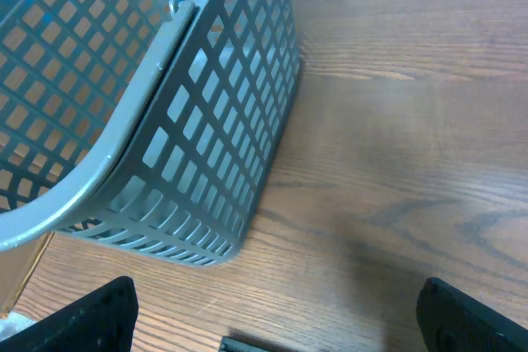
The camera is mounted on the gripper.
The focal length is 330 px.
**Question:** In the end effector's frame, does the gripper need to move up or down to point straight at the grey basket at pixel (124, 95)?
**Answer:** up

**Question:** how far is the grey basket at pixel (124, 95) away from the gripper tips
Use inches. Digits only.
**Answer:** 5.4

